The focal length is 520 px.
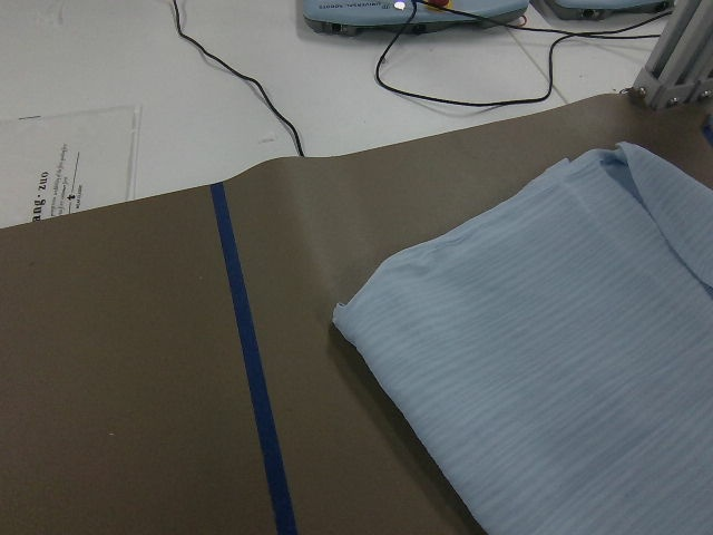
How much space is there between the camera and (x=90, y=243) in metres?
0.367

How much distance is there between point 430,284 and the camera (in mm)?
333

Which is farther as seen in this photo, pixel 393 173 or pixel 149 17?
pixel 149 17

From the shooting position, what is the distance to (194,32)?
2.274ft

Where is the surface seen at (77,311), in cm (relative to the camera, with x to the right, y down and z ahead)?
(-18.2, 2.7, 33.6)

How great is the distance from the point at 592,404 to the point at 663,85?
28.3 cm

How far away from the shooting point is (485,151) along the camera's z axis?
42.0cm

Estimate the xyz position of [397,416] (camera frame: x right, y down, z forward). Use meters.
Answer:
(0.023, 0.085, 0.302)

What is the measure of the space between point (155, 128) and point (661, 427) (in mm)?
556

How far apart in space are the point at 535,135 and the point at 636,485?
0.274m

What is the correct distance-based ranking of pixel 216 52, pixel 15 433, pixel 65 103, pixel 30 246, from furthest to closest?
pixel 216 52
pixel 65 103
pixel 30 246
pixel 15 433

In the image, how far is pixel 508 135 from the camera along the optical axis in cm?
43.0

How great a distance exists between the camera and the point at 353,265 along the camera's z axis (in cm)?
35.8

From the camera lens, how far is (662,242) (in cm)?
36.5

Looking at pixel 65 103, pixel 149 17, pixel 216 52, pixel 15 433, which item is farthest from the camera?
pixel 149 17

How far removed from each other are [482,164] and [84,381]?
32.1cm

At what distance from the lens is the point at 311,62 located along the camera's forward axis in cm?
65.5

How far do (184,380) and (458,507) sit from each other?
17.2 centimetres

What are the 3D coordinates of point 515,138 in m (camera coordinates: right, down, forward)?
(0.131, -0.109, 0.428)

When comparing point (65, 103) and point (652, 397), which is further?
point (65, 103)

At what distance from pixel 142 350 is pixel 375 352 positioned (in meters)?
0.146

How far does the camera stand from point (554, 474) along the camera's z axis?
0.907 feet

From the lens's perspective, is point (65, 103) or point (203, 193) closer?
point (203, 193)
